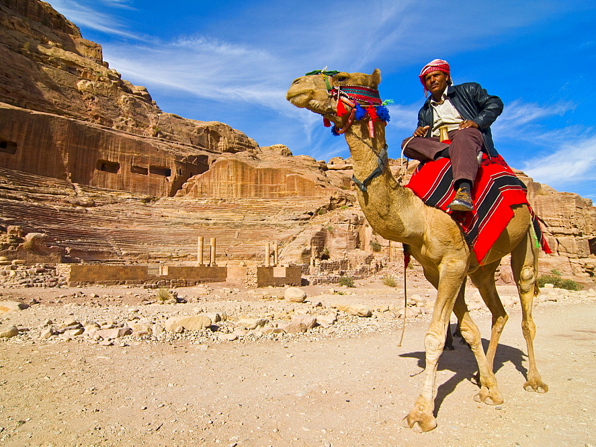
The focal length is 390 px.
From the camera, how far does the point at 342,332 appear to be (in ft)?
24.9

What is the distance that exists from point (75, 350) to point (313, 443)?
4147 millimetres

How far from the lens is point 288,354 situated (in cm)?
578

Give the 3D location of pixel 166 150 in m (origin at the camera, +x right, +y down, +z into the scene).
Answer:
(-15.33, -8.56, 45.67)

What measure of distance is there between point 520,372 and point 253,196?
41.4 meters

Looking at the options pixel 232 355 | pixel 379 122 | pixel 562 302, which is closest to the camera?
pixel 379 122

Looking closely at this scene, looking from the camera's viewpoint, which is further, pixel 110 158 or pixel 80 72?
pixel 80 72

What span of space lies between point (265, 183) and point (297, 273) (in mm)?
26010

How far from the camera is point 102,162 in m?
40.6

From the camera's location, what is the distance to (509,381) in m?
4.71

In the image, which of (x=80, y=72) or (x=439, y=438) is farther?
(x=80, y=72)

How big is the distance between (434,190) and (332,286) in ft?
63.1

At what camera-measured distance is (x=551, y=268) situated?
26434 millimetres

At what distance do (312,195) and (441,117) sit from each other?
3948 cm

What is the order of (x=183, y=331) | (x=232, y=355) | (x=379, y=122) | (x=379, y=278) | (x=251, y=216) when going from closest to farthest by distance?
(x=379, y=122) → (x=232, y=355) → (x=183, y=331) → (x=379, y=278) → (x=251, y=216)

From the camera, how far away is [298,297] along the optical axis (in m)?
13.7

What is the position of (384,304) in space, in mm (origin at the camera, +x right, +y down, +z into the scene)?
(2826, 2677, 13004)

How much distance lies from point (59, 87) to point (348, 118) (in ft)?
168

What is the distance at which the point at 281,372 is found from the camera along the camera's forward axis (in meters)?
4.79

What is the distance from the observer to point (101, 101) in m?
47.9

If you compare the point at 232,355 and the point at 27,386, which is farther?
the point at 232,355

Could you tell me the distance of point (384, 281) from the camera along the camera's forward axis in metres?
24.4

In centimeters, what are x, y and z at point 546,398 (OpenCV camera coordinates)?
(253, 179, 406)
